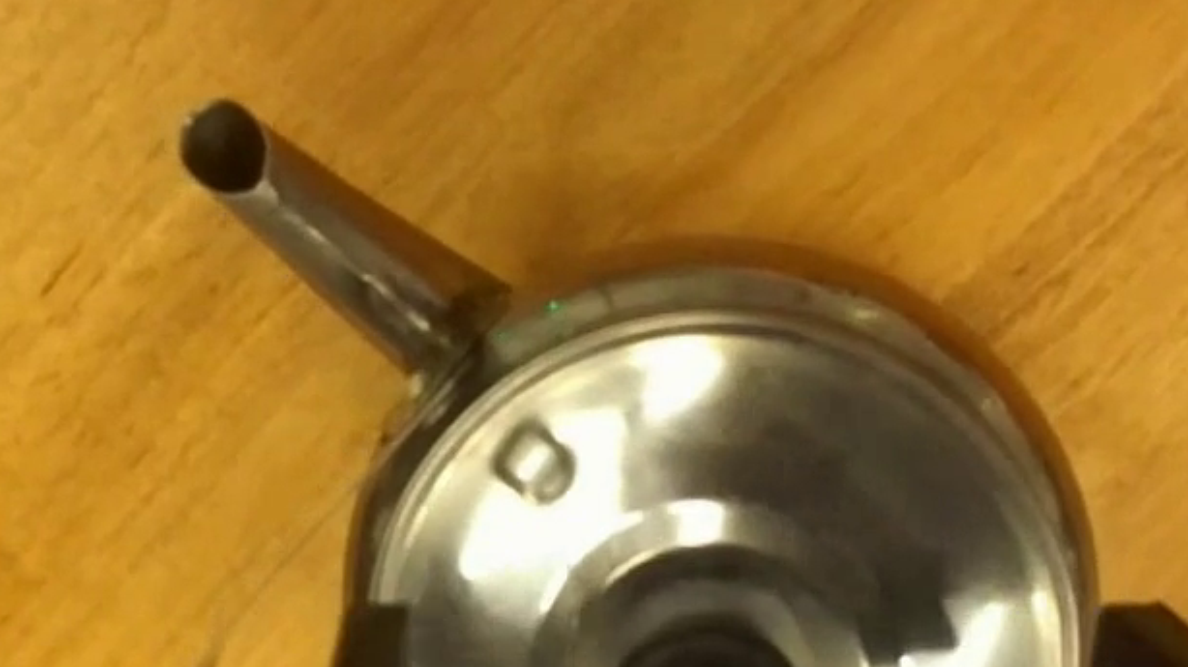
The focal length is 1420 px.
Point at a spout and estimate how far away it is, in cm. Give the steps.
Position in the image: (415, 296)
Edge pixels: (302, 276), (358, 193)
Apparent size = √((358 − 302)² + (276 − 193)²) = 100 px
Actual size ≈ 1.5 cm
Distance from the camera = focal length × actual size / apparent size = 1420 × 1.5 / 100 = 21.3 cm
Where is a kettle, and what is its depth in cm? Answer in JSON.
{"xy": [724, 538], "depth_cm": 17.9}
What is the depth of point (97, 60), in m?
0.261
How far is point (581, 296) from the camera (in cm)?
19.0
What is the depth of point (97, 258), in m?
0.269
